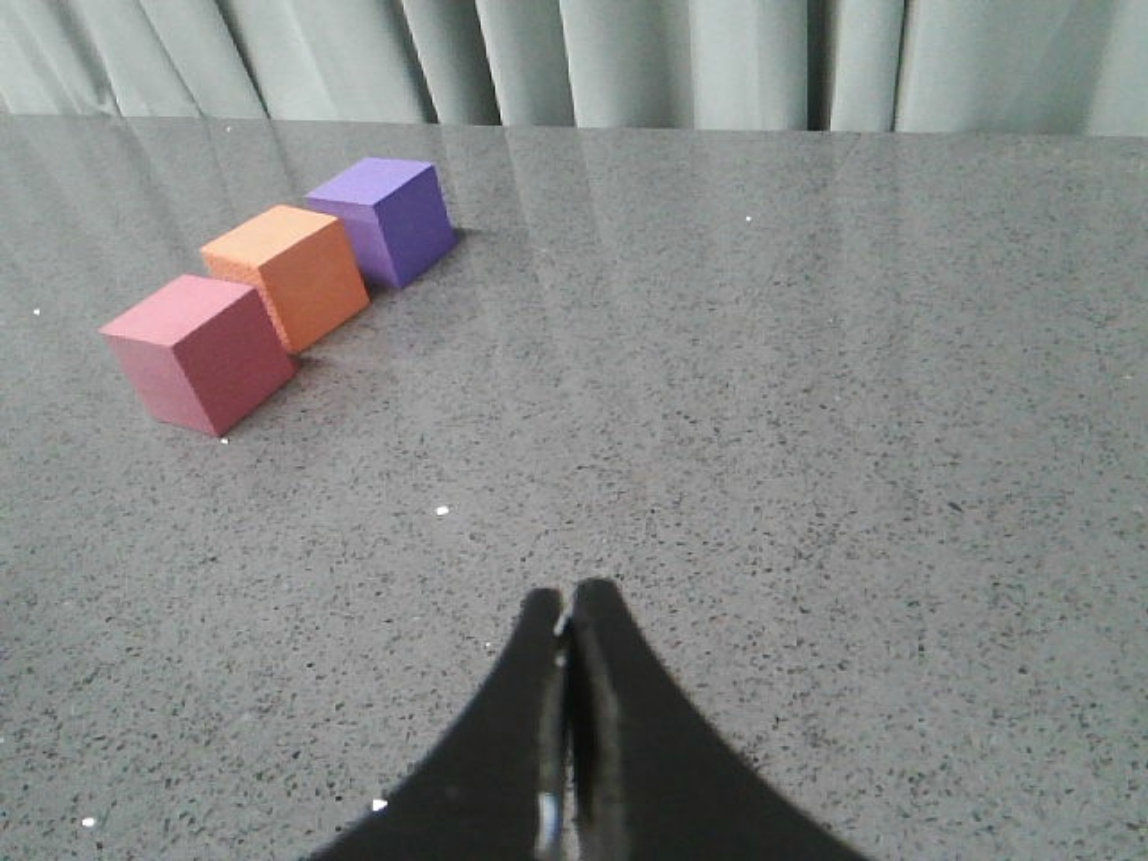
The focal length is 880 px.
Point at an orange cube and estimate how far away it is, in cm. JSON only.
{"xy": [293, 252], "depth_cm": 50.6}
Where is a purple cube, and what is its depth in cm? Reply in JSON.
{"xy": [388, 205], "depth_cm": 54.3}
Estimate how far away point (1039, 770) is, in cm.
26.1
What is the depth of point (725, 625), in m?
0.32
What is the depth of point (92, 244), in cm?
72.2
